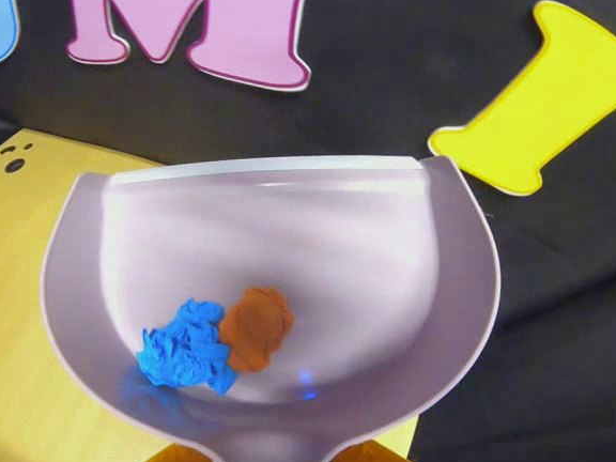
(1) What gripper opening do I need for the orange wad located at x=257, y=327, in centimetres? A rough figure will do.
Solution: 3cm.
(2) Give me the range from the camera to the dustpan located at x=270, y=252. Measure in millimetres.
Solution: 162mm.
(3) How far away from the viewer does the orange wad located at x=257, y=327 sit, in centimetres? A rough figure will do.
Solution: 15cm.
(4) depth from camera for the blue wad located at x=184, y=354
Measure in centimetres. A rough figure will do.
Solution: 14cm.
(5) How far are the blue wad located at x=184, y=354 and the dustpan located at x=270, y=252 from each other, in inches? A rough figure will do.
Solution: 3in.
